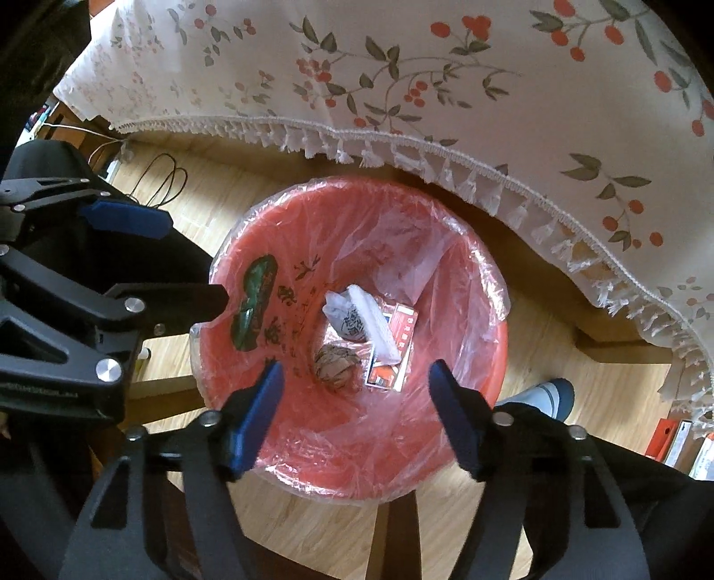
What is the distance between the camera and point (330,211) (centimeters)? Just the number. 28.9
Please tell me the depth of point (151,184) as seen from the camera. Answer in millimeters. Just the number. 695
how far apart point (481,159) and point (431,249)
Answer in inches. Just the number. 4.9
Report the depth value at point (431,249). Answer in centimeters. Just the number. 27.1
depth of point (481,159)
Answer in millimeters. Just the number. 156
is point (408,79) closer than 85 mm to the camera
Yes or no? no
